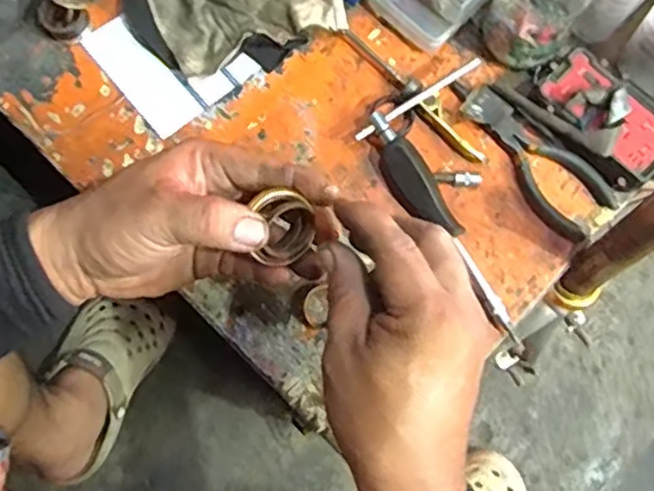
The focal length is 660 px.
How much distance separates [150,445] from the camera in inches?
36.10

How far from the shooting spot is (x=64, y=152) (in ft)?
1.655

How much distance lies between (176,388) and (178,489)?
13.4 cm

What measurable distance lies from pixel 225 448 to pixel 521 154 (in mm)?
601

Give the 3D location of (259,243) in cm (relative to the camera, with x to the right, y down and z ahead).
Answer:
(-3.6, -0.1, 35.6)

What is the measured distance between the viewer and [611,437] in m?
0.914

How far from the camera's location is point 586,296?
0.543m

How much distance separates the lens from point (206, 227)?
34.0cm

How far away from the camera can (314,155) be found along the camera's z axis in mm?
506

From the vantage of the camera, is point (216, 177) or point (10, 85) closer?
point (216, 177)

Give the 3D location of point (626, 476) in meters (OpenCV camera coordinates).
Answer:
(0.405, 0.313, 0.896)

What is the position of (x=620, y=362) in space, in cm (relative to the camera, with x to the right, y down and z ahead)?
(42.1, 16.7, 94.6)

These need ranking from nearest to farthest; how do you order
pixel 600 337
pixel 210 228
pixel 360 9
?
pixel 210 228 → pixel 360 9 → pixel 600 337

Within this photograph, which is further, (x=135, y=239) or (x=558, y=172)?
(x=558, y=172)

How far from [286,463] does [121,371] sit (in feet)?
0.829

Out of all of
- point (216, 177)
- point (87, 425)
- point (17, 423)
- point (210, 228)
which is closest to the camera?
point (210, 228)

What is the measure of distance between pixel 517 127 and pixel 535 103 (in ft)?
0.071

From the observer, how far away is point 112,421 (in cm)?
85.7

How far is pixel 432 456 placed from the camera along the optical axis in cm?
31.6

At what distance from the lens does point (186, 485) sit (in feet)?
2.943

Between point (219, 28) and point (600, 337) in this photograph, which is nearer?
point (219, 28)

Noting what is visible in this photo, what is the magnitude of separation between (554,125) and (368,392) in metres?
0.281

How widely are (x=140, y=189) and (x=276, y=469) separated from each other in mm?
639
